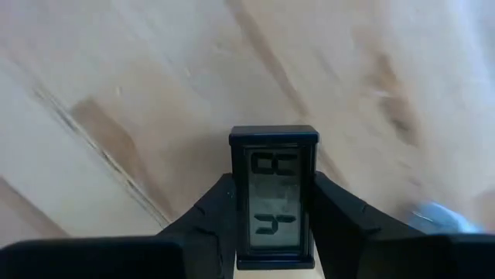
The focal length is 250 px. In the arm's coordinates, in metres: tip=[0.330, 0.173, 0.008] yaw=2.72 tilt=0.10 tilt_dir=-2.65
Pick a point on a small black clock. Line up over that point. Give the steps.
Small black clock: pixel (274, 196)
Going straight down, the gripper lands at: (275, 183)
Error right in the picture ≈ -0.002 m
Error up in the picture ≈ -0.001 m
Picture right, in the arm's axes = (cos(yaw), sin(yaw)) = (cos(2.72), sin(2.72)) = (-0.912, 0.409)
Picture up, in the arm's axes = (-sin(yaw), cos(yaw)) = (-0.409, -0.912)
Move = error right × picture right + error up × picture up = -0.002 × (-0.912, 0.409) + (-0.001) × (-0.409, -0.912) = (0.002, 0.000) m
New position = tip + move = (0.330, 0.173) + (0.002, 0.000) = (0.332, 0.173) m
Distance to move = √(0.002² + 0.000²) = 0.002 m
Already lined up (within 0.02 m)? 0.002 < 0.02, so yes
